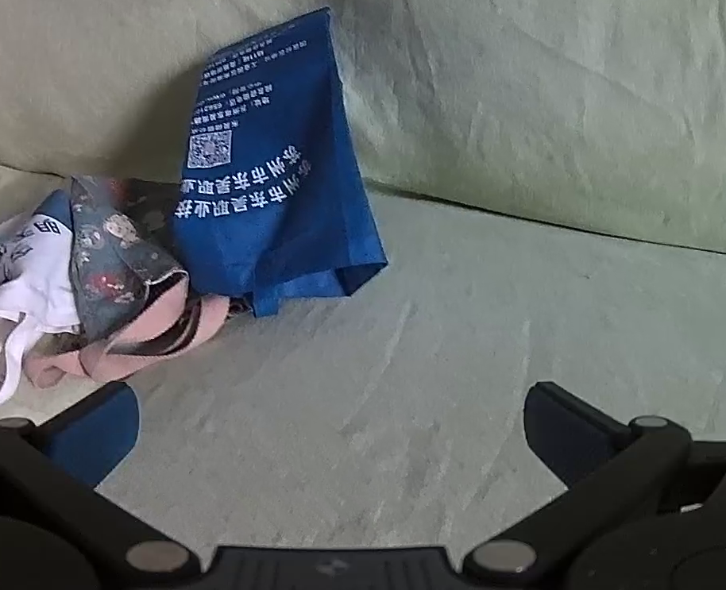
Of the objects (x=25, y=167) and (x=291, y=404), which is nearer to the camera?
(x=291, y=404)

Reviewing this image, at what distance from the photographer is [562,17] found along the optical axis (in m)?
0.528

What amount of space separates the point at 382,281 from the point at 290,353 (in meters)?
0.137

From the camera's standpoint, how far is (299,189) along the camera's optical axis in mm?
516

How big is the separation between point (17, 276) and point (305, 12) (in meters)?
0.454

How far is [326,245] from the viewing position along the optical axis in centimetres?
48.1

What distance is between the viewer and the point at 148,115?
31.79 inches

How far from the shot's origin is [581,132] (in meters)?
0.578

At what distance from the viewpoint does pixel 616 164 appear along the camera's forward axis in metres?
0.580

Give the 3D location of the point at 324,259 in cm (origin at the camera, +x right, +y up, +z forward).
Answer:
(-3.1, 2.9, 47.7)

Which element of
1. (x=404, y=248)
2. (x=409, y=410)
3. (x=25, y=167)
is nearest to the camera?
(x=409, y=410)

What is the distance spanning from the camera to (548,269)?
0.597 m

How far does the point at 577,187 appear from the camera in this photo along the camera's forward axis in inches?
24.16

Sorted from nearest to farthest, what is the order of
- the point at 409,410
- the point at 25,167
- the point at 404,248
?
the point at 409,410 < the point at 404,248 < the point at 25,167

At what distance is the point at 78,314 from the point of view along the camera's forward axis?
1.641ft

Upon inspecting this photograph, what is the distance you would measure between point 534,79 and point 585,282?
21.7cm

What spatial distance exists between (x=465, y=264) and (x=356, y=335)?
0.161 m

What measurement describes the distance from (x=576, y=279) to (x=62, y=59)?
836mm

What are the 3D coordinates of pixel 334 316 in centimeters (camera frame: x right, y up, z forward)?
(-2.6, -2.0, 54.6)

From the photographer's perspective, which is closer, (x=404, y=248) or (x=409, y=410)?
(x=409, y=410)

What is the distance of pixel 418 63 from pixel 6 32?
0.775 metres

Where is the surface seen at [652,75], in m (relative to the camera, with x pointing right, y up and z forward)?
(0.296, 0.217, 0.519)
